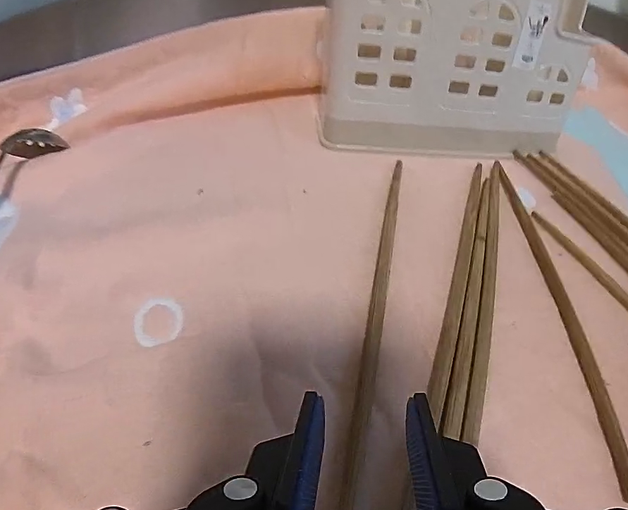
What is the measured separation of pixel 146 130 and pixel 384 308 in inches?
9.20

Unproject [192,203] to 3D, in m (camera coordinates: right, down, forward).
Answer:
(-0.072, -0.031, 0.248)

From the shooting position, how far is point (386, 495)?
0.134 meters

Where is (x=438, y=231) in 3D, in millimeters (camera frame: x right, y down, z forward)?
(69, -14, 235)

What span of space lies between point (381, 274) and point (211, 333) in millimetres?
85

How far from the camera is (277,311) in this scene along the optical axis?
194 millimetres

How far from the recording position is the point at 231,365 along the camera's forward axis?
173 mm

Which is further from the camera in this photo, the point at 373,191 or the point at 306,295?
the point at 373,191

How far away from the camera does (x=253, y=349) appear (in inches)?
7.04

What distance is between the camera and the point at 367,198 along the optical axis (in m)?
0.255

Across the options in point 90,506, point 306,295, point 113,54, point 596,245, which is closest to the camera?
point 90,506

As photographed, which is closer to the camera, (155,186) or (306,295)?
(306,295)

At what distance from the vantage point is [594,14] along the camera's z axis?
1.233ft

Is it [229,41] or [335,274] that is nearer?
[335,274]

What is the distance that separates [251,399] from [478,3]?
0.815 feet

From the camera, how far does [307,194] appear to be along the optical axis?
256 mm

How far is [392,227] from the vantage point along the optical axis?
234mm

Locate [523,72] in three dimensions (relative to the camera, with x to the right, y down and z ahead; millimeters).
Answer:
(137, -128, 252)

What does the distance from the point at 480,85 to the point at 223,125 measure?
0.613ft

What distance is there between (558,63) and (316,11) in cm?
19.8

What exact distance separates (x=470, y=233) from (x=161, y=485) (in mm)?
196

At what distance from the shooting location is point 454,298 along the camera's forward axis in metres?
0.197

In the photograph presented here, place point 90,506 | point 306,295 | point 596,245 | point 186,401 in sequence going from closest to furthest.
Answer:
1. point 90,506
2. point 186,401
3. point 306,295
4. point 596,245
